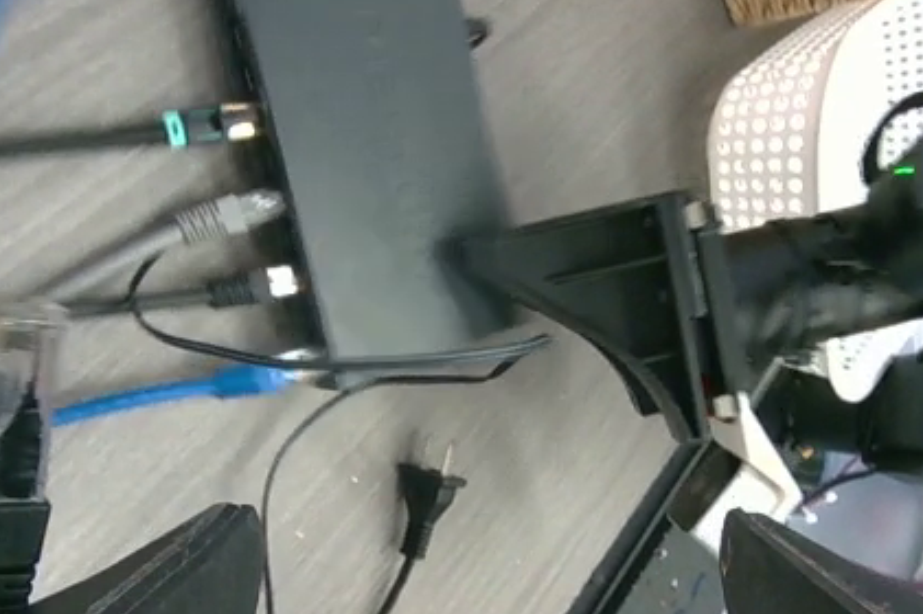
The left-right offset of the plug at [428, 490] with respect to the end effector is 0.030 m to the left.
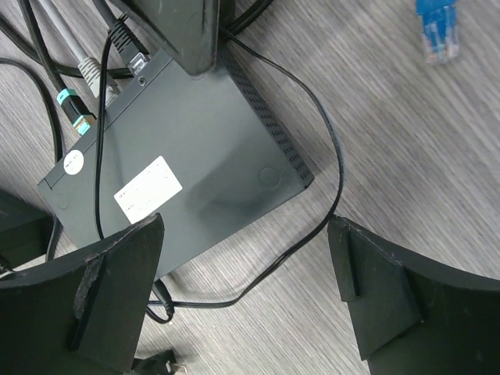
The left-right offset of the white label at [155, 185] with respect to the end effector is 0.052 m to the left.
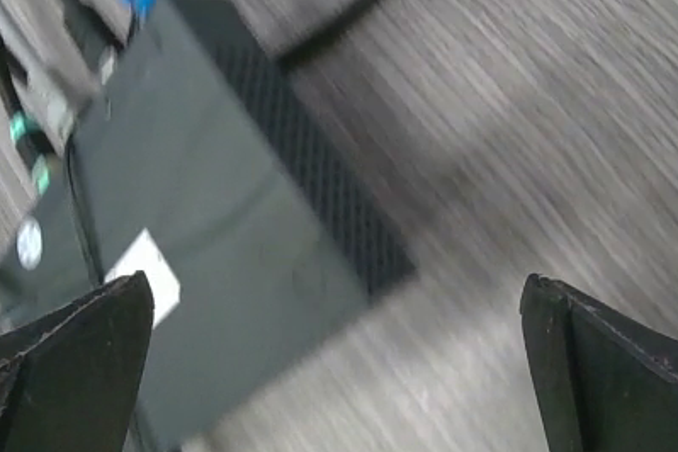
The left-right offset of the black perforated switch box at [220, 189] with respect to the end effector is 0.033 m to the left.
